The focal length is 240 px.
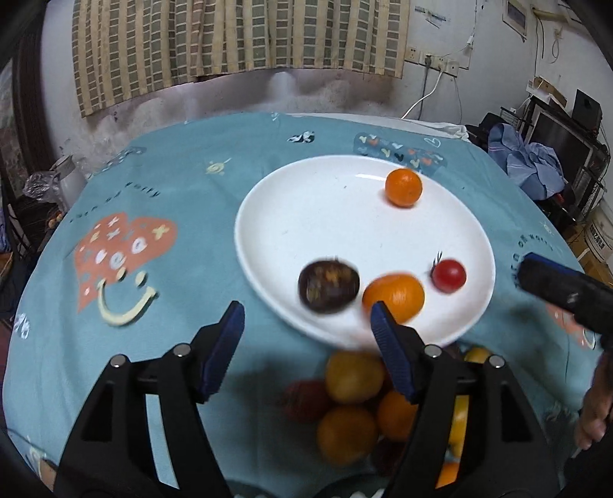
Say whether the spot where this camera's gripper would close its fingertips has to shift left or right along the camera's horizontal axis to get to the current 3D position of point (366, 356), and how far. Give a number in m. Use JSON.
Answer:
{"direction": "right", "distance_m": 0.035}

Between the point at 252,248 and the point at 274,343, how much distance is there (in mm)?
80

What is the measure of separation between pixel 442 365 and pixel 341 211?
0.215 m

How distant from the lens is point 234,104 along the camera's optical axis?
865 mm

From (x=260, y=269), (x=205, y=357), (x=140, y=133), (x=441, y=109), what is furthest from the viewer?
(x=441, y=109)

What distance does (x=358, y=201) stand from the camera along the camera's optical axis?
0.907 feet

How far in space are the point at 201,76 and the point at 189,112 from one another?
9.48 inches

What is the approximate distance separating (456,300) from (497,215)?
0.575 feet

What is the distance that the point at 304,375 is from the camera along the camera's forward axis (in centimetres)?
14.5

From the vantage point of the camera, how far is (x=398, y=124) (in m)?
0.523

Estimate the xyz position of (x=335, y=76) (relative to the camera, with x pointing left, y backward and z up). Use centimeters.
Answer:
(-12.7, -83.4, 73.4)

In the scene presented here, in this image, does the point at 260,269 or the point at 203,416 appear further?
the point at 260,269

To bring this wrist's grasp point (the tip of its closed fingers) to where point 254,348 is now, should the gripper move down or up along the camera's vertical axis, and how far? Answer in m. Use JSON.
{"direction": "down", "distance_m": 0.040}

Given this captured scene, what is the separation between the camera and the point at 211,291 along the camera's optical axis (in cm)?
18.2

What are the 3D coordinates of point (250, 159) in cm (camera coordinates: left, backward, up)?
(8.4, -32.7, 12.5)

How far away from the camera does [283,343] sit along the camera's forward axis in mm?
160

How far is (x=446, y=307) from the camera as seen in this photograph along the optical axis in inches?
6.79

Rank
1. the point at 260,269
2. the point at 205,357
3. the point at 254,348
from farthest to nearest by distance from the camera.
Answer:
the point at 260,269, the point at 254,348, the point at 205,357

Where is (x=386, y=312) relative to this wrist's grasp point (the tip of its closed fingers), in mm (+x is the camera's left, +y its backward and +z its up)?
(-37, 29, 3)

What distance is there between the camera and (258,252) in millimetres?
198

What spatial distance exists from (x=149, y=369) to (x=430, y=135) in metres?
0.639

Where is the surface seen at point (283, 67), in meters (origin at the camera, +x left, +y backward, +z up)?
(0.098, -0.776, 0.734)

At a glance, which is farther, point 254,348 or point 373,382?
point 254,348

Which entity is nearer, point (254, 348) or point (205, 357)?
point (205, 357)

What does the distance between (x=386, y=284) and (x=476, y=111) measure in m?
1.451

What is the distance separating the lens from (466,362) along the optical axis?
0.068 meters

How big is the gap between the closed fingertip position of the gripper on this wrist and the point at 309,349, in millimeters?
50
